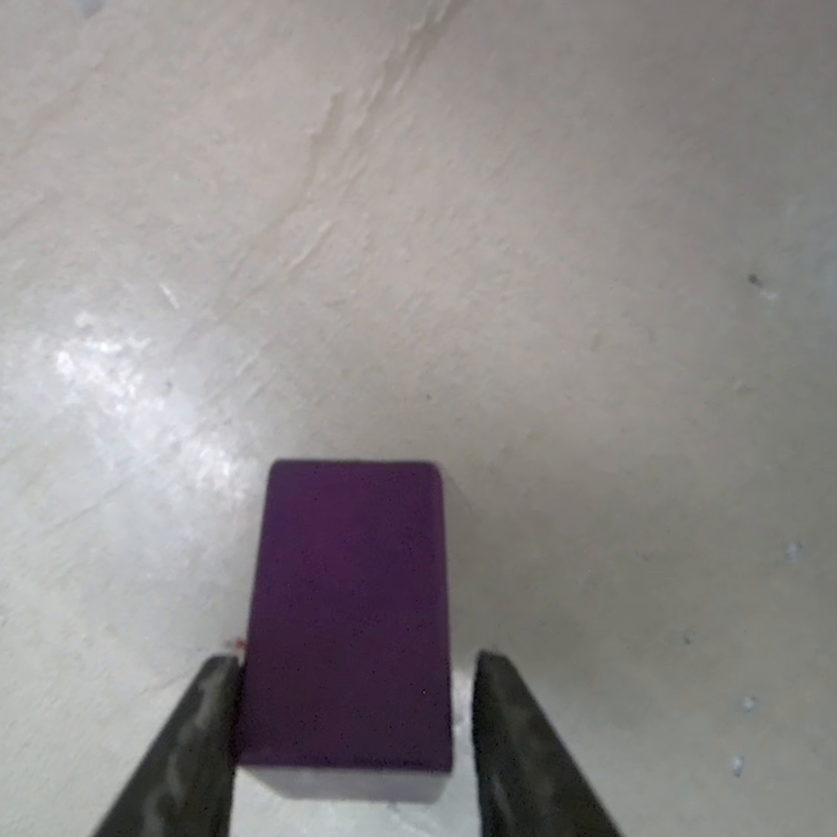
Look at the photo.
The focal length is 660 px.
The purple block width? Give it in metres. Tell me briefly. Roughly 0.028m.
